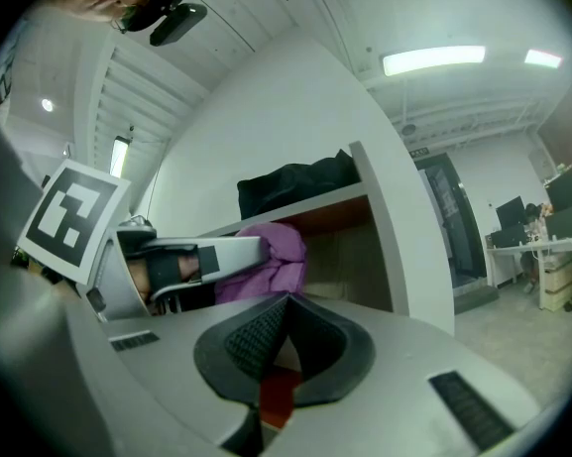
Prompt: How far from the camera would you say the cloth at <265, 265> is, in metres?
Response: 0.146m

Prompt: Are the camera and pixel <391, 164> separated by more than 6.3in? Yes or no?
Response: yes

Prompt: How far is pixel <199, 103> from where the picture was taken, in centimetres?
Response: 114.4cm

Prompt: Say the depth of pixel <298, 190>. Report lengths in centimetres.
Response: 16.0cm

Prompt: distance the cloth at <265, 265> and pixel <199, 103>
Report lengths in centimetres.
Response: 190.9cm

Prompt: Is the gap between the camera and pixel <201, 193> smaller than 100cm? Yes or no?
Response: yes

